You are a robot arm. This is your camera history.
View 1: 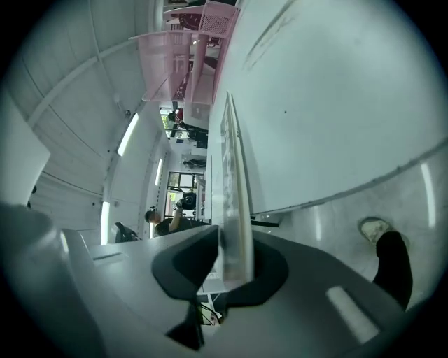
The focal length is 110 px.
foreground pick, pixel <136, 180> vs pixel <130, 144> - Pixel <130, 144>
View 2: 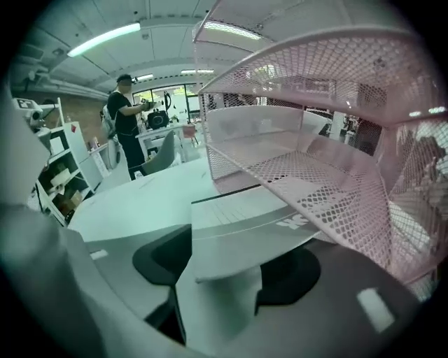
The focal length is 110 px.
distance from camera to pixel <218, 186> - 0.20 metres
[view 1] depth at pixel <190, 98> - 0.33 metres
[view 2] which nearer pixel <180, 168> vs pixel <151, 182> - Pixel <151, 182>
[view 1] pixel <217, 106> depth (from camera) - 0.30 metres
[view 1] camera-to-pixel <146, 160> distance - 3.52 metres
